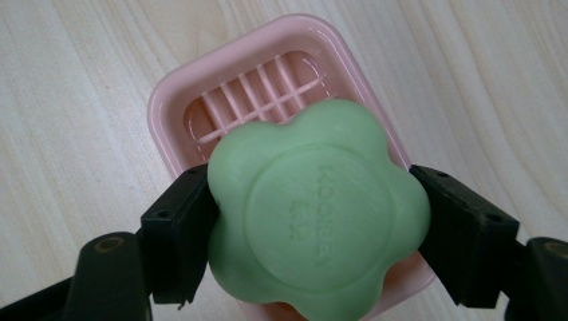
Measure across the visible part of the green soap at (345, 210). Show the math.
Physical size ≈ 5.4 cm
Endpoints: (222, 212), (429, 209)
Apparent size = √((429 - 222)² + (212 - 209)²) = 207 px
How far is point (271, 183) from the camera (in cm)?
6.8
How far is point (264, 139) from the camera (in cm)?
7.1
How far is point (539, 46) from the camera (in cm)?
15.0
